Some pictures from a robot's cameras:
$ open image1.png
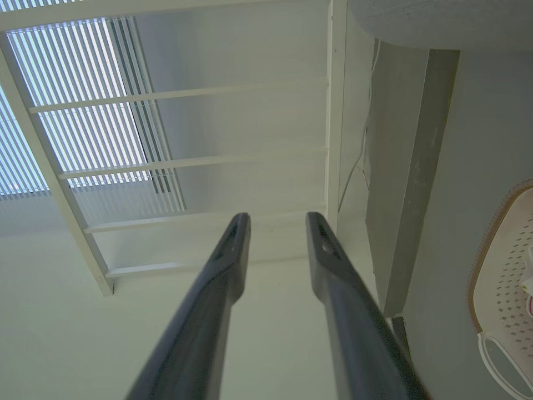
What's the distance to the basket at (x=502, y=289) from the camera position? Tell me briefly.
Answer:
Somewhere near 16.3 inches.
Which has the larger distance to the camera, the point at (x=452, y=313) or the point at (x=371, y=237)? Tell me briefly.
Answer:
The point at (x=371, y=237), by depth.
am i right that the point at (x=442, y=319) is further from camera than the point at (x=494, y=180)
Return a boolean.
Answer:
true
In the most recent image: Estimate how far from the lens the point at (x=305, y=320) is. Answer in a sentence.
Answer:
That's 38.7 inches.
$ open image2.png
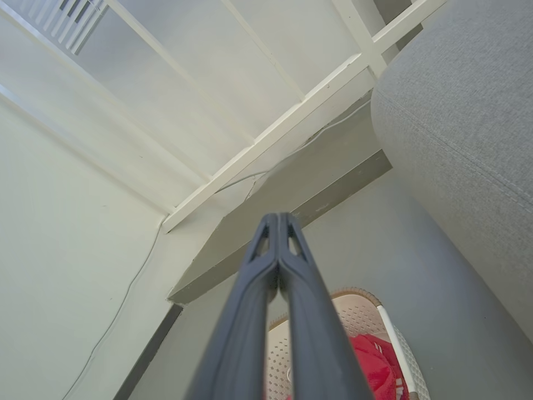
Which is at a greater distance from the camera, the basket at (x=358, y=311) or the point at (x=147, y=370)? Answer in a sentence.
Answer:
The point at (x=147, y=370) is further.
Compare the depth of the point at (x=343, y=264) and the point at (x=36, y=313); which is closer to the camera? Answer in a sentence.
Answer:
The point at (x=343, y=264) is the nearer one.
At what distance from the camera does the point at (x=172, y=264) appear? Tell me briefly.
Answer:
Close to 39.8 inches.
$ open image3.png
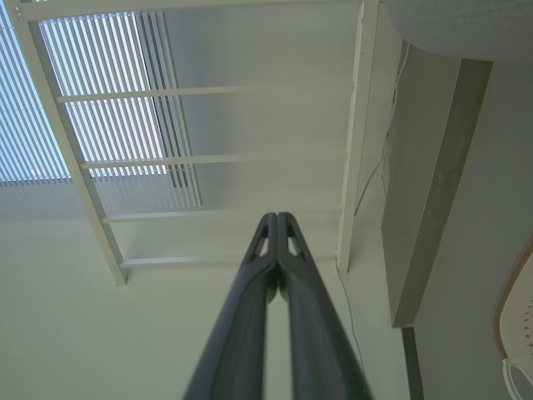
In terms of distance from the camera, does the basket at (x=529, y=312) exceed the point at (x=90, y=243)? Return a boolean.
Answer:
false
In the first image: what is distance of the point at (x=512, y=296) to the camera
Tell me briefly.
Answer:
Depth: 16.3 inches.
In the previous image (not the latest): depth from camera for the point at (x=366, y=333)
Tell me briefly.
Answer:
About 18.4 inches.
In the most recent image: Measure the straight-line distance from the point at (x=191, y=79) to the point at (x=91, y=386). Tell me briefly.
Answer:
approx 45.0 inches
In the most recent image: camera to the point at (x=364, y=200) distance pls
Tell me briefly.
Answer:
Roughly 42.1 inches.
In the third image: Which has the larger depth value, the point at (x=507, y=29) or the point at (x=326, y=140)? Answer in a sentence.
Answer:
It's the point at (x=326, y=140).
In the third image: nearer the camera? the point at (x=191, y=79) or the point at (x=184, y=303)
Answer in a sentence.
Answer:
Pretty sure it's the point at (x=191, y=79).
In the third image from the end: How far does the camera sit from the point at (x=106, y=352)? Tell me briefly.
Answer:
Somewhere near 39.2 inches.
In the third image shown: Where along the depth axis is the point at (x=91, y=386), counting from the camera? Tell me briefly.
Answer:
Estimated at 37.9 inches.
